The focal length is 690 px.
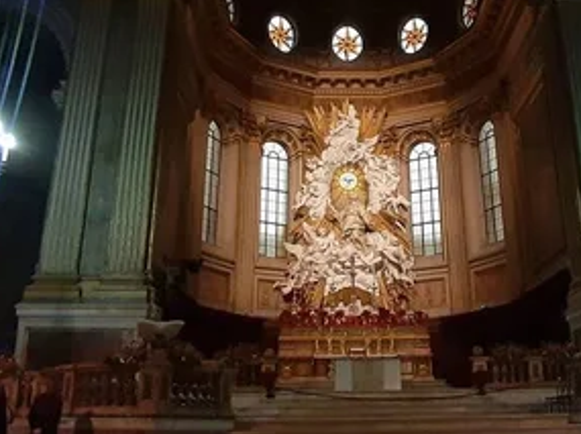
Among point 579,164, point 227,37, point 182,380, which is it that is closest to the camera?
point 182,380

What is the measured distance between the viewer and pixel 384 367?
49.7 ft

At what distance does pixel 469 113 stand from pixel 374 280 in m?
8.52

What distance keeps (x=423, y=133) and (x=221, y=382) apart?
1728 centimetres

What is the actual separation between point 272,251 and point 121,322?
1058 cm

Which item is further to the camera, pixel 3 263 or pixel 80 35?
pixel 3 263

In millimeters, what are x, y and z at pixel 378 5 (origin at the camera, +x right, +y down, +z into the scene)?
(3623, -8786, 27707)

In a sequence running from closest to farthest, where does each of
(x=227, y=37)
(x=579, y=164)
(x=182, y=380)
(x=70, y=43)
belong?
(x=182, y=380), (x=579, y=164), (x=70, y=43), (x=227, y=37)

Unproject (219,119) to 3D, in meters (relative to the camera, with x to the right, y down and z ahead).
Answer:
(-2.45, -3.48, 24.51)

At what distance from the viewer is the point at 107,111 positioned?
54.9 ft

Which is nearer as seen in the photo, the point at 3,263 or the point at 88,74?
the point at 88,74

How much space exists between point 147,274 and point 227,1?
13509 millimetres

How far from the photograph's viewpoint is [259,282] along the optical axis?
2431 cm

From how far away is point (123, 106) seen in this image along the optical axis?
1669cm

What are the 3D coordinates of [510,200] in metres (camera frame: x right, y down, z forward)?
(7.25, -0.53, 22.15)

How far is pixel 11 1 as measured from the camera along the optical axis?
19.5 metres

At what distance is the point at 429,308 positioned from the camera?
79.3 ft

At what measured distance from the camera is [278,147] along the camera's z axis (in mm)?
26263

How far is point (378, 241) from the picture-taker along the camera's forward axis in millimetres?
19735

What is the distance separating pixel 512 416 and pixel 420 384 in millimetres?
5822

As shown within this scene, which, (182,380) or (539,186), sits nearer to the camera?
(182,380)

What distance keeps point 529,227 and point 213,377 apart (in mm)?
13563

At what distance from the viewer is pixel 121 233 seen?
15.7 m
